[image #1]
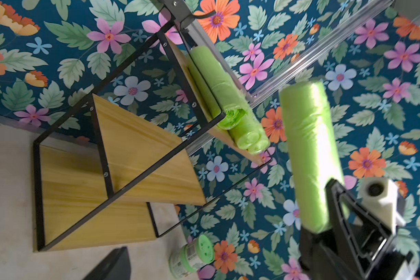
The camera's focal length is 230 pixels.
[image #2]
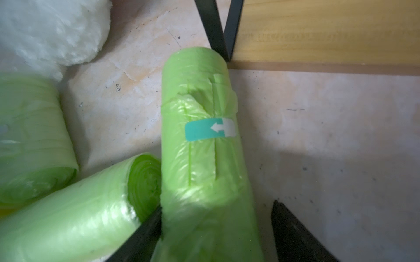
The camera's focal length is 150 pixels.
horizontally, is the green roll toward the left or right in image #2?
left

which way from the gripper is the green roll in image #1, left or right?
right

